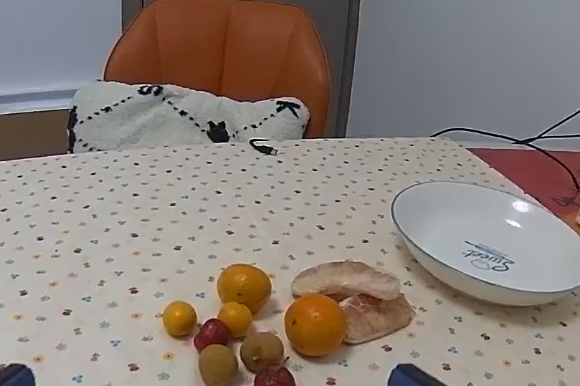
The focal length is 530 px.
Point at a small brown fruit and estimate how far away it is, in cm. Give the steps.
Position in the image: (262, 350)
Endpoints: (240, 357), (282, 342)
Size in pixels = √((282 - 240)² + (357 - 342)²) = 45 px
Real size ≈ 2.8 cm
Depth = focal length × real size / size in pixels = 530 × 2.8 / 45 = 33.0 cm
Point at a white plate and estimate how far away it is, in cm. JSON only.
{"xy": [489, 243], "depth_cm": 48.4}
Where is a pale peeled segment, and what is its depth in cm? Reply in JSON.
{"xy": [337, 278], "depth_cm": 38.8}
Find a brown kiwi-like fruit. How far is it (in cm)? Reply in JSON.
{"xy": [218, 363], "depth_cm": 31.9}
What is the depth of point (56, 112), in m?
1.660
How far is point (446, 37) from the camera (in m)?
1.385
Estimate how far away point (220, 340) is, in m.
0.343
